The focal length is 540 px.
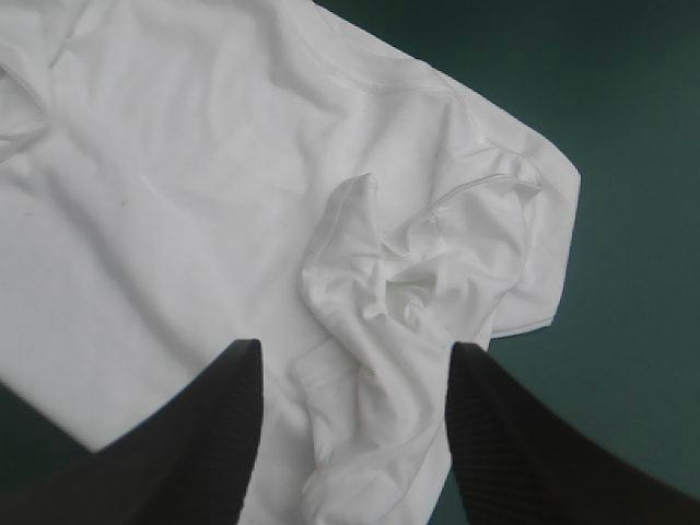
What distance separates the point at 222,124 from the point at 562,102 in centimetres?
23.7

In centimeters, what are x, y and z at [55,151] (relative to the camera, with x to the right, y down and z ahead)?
(-20.5, -6.0, 38.1)

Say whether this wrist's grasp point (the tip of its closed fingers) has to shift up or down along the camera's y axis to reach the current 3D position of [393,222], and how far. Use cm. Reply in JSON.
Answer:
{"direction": "up", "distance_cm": 4.2}

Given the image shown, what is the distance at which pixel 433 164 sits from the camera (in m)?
0.357

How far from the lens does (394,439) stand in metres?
0.279

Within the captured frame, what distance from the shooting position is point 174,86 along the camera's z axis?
393 mm

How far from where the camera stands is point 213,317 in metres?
0.334

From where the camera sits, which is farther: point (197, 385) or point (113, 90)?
point (113, 90)

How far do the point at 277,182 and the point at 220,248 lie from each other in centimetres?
5.9

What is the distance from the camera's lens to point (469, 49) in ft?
1.285

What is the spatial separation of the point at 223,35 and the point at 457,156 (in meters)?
0.197

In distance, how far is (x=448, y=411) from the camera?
0.387 feet

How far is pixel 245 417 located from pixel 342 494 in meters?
0.189

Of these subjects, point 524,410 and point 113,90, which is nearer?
point 524,410

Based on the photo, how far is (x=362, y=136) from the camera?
0.370 meters

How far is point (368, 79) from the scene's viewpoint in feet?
1.235

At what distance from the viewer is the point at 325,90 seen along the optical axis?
38.2cm

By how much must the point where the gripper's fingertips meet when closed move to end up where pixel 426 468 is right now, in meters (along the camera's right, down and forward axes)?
(0.040, 0.093, 0.172)

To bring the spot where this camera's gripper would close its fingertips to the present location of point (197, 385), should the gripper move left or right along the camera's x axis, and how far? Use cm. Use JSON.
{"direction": "left", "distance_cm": 2.8}

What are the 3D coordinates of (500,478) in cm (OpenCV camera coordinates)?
(2.4, 3.8, 8.6)

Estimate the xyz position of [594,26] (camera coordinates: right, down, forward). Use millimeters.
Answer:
(177, -152, 394)

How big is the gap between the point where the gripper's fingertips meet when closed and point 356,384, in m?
0.193

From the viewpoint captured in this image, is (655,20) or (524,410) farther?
(655,20)

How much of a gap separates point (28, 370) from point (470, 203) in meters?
0.289

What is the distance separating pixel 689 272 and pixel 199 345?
30.2cm
